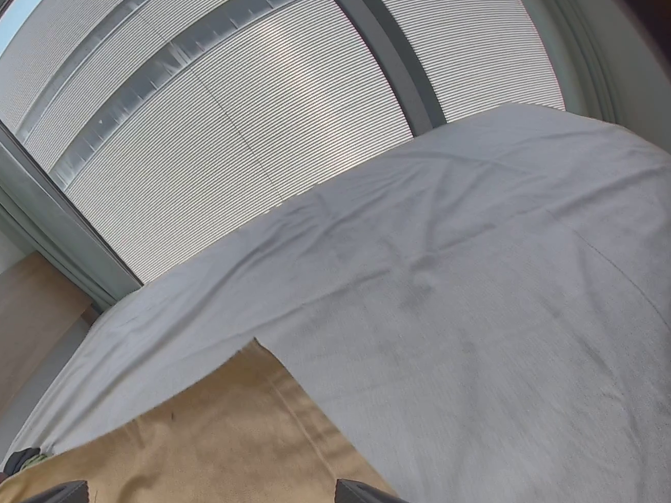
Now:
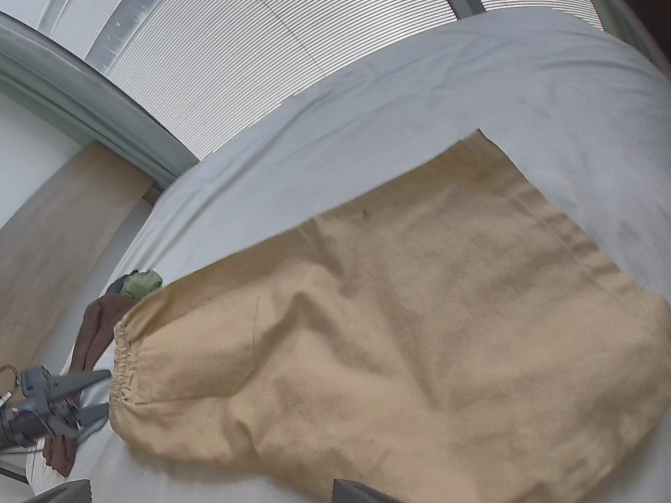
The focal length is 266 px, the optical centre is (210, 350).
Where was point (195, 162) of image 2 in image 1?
[136, 288]
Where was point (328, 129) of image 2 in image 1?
[264, 312]
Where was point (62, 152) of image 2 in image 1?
[1, 259]
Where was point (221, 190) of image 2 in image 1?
[139, 363]
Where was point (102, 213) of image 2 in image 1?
[31, 336]
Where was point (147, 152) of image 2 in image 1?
[87, 272]
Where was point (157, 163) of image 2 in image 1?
[97, 285]
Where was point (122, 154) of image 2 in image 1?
[62, 270]
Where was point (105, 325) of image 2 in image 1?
out of view
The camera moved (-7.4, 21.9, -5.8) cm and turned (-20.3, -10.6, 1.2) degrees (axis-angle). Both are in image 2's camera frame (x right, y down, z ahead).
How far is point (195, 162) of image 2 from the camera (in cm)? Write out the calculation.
Same point in image 1: (136, 288)
Lens distortion: too large to triangulate
Depth ≈ 113.1 cm
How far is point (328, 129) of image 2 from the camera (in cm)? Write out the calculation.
Same point in image 1: (264, 312)
Lens distortion: too large to triangulate
Depth ≈ 36.8 cm
